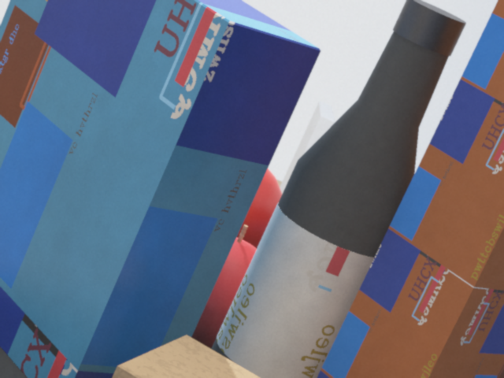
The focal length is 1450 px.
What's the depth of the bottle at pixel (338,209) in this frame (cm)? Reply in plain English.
Along the camera's viewing axis, the bottle at pixel (338,209) is 66.9 cm out.
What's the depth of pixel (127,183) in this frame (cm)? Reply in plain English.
Along the camera's viewing axis, pixel (127,183) is 64.4 cm out.
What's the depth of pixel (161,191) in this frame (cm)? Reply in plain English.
Along the camera's viewing axis, pixel (161,191) is 63.2 cm out.
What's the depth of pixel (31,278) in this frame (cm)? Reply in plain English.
Along the camera's viewing axis, pixel (31,278) is 68.7 cm out.
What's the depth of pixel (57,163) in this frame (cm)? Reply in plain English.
Along the camera's viewing axis, pixel (57,163) is 68.6 cm out.
